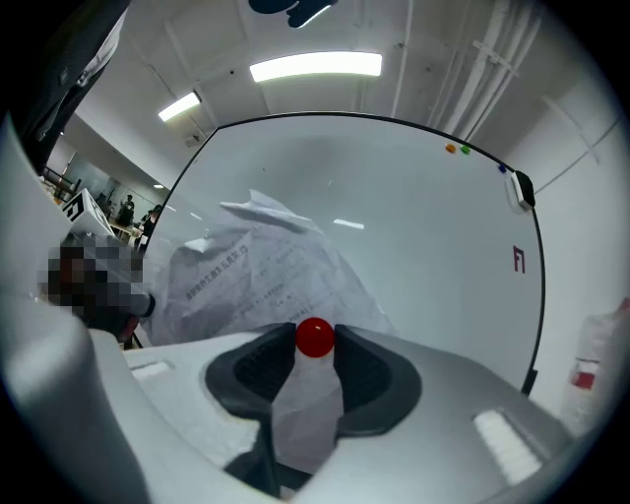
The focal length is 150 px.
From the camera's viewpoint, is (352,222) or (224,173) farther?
(224,173)

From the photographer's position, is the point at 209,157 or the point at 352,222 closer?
the point at 352,222

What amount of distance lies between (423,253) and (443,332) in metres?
0.13

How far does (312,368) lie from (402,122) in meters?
0.62

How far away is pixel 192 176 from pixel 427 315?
731 mm

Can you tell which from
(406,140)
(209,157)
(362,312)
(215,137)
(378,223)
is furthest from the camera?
(215,137)

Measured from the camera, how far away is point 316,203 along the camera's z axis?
0.27m

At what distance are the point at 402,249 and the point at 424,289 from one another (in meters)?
0.07

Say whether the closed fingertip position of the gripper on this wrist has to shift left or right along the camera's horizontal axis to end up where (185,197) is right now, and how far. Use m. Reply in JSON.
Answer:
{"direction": "left", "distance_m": 0.411}

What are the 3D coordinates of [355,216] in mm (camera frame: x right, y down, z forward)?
(68, -60, 251)

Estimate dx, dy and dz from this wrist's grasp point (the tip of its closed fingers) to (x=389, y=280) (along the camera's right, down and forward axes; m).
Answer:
(0.117, -0.008, 0.104)

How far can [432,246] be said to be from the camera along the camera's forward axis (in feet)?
0.70

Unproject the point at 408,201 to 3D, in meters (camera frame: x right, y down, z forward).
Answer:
(0.170, -0.091, 0.245)

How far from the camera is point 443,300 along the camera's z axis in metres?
0.19

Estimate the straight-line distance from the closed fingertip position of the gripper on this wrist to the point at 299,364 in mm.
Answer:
146

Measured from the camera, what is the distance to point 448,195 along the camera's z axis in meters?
0.23

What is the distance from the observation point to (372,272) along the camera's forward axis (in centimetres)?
21.6

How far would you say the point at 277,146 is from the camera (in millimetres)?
350

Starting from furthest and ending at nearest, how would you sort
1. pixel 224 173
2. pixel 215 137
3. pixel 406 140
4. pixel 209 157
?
1. pixel 215 137
2. pixel 209 157
3. pixel 224 173
4. pixel 406 140

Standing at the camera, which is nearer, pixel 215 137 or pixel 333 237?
pixel 333 237

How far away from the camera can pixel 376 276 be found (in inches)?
8.40

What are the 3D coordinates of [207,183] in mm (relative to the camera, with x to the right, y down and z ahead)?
(-325, -198, 362)

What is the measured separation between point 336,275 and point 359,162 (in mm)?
248

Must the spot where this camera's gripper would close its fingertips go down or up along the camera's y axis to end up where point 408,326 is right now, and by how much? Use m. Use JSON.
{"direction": "down", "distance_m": 0.060}

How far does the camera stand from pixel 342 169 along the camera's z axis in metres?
0.29

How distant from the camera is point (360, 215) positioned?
0.25 meters

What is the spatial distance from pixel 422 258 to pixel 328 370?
22.7 cm
